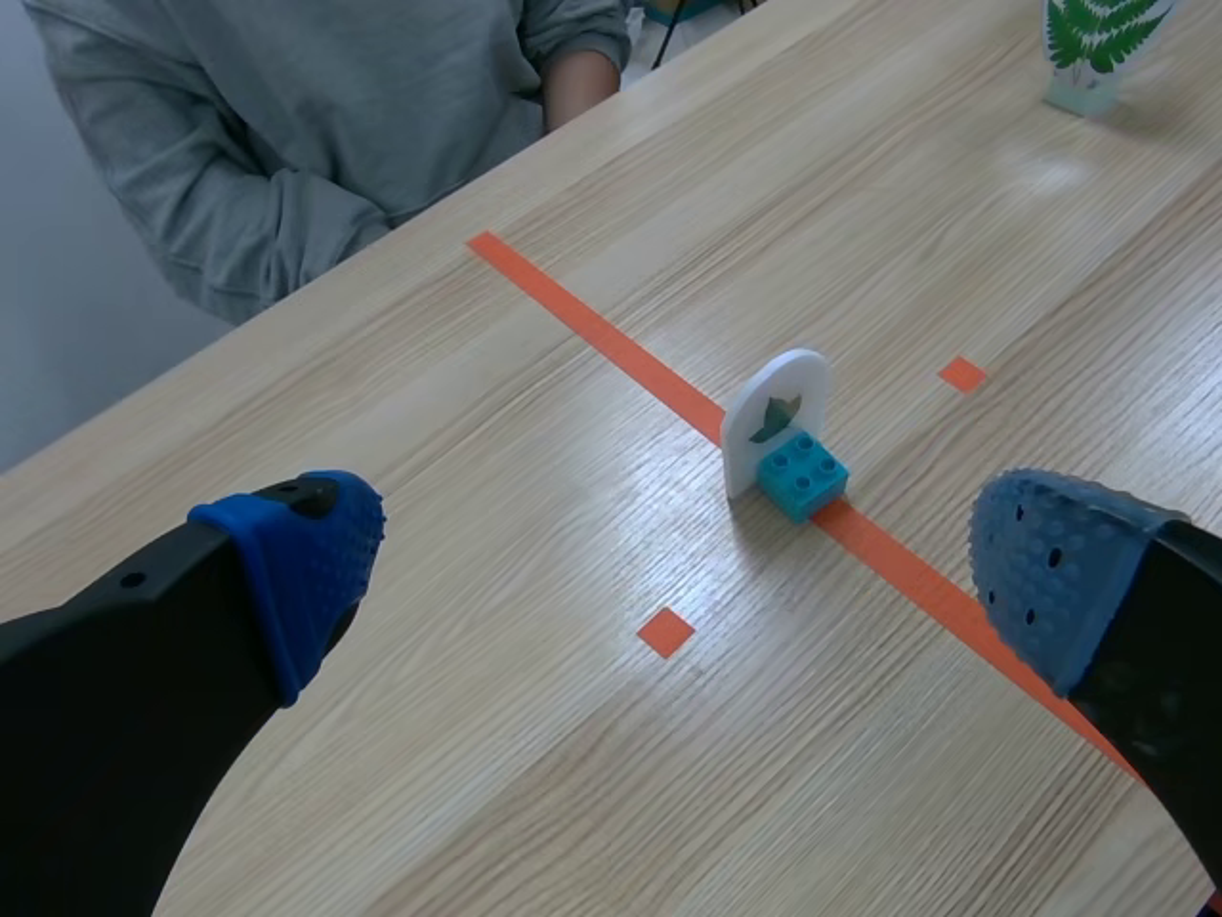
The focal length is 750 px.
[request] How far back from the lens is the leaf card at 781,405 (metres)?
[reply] 0.349 m
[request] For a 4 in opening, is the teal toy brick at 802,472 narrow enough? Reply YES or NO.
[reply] YES
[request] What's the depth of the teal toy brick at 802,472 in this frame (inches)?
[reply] 14.5 in
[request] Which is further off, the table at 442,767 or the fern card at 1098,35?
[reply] The fern card
